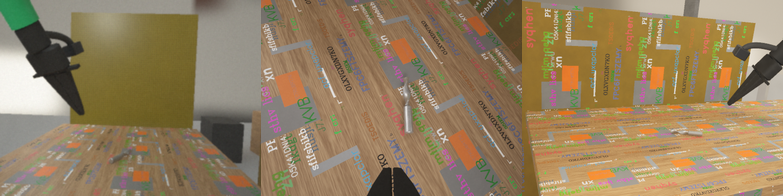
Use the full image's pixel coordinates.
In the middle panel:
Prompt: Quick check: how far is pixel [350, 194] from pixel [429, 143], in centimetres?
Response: About 11.9 centimetres.

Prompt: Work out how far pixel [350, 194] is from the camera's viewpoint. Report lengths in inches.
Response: About 7.7 inches.

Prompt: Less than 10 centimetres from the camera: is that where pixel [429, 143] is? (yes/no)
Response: No.

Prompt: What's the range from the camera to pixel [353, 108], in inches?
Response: About 9.3 inches.

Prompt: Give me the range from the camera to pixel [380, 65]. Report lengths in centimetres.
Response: About 27.1 centimetres.

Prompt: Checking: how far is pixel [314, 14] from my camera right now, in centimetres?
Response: About 28.9 centimetres.

